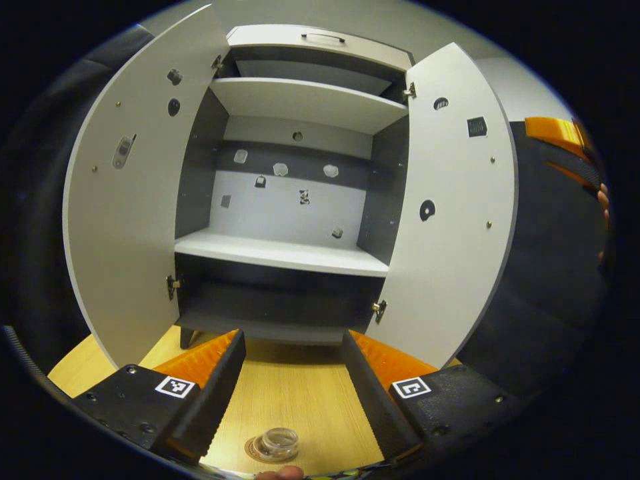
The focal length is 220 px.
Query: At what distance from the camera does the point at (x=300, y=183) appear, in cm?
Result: 62.1 centimetres.
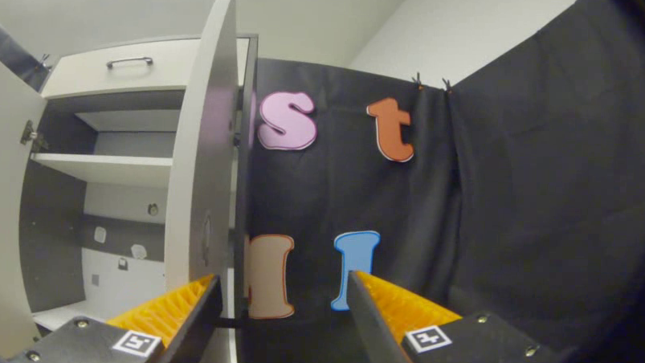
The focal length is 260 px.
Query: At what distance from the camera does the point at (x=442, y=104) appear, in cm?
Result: 97.4 centimetres.
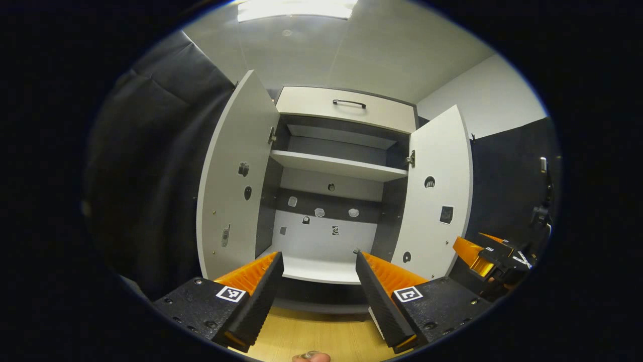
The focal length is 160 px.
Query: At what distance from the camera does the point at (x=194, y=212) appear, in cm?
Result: 63.9 centimetres.
